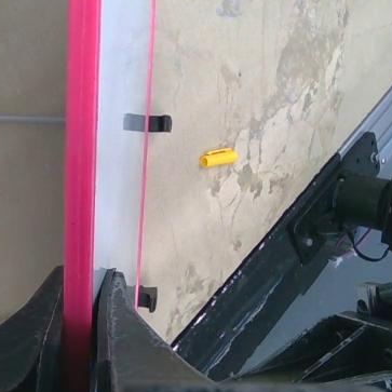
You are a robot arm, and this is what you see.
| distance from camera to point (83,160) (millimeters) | 95 |
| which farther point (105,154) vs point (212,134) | point (212,134) |
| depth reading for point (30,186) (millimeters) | 321 |
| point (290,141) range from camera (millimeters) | 553 |
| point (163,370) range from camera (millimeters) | 75 |
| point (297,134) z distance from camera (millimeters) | 563 |
